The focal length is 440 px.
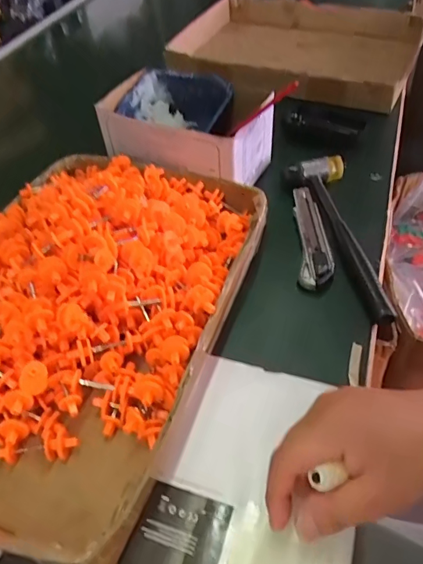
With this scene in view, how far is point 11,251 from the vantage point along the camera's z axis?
1.313 feet

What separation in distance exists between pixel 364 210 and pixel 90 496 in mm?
567

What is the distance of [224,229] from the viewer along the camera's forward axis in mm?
455

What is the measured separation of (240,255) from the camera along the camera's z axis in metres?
0.424

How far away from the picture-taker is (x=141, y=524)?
317mm

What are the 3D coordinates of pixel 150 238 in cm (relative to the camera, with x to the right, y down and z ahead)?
(-5.4, -3.9, 40.0)

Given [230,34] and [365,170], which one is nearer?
[365,170]

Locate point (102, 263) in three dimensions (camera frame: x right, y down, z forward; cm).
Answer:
(-8.8, -1.5, 35.9)

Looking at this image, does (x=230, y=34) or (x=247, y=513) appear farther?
(x=230, y=34)

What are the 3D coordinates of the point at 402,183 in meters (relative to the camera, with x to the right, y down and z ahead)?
(0.369, -0.190, 0.854)

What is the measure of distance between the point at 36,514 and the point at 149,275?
0.663ft

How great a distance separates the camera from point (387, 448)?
27.5cm

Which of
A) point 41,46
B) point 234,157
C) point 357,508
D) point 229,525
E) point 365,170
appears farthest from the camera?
point 41,46

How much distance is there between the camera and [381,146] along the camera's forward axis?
0.610 m

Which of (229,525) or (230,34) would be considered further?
(230,34)

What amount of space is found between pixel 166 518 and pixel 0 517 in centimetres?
11.9

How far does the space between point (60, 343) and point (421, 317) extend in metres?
0.537

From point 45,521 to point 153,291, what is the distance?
0.624 feet

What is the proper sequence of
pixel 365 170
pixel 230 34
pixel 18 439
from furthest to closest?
pixel 230 34 → pixel 365 170 → pixel 18 439

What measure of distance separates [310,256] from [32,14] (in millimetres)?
981

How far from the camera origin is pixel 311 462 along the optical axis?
282 mm

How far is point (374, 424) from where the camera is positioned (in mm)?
280

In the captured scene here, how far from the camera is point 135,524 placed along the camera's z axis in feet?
1.028
